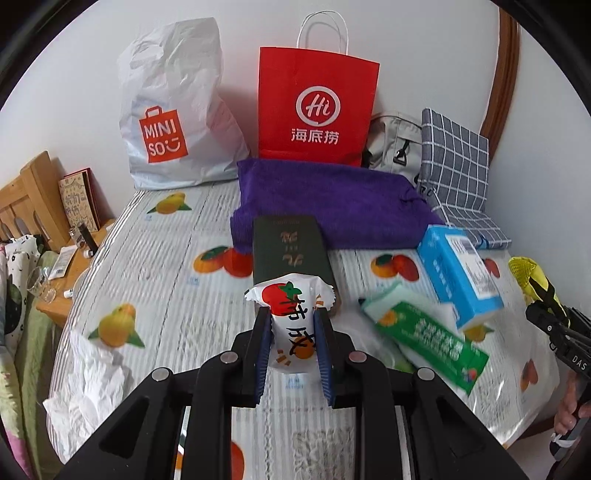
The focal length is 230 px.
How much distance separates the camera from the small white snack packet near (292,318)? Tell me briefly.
About 4.4 in from the camera.
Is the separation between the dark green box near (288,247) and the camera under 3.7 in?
Nope
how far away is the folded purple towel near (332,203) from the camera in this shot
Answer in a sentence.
It's about 15.6 in away.
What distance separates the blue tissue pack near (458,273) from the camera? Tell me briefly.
Maybe 9.4 in.
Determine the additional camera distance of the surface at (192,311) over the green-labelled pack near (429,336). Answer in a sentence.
The surface at (192,311) sits 2.5 in further back.
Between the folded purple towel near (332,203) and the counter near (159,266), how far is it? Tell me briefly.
Around 12.0 in.
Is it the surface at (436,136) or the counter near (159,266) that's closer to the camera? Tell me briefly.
Should be the counter near (159,266).
